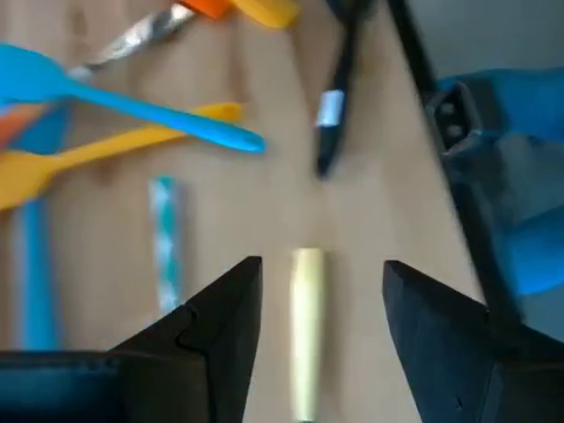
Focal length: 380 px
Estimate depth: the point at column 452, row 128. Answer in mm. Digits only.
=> 275
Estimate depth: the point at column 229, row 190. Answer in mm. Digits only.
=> 282
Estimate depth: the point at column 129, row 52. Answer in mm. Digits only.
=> 303
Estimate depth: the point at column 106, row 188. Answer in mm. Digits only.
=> 274
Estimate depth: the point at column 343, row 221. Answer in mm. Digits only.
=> 284
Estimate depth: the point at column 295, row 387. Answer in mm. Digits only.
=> 246
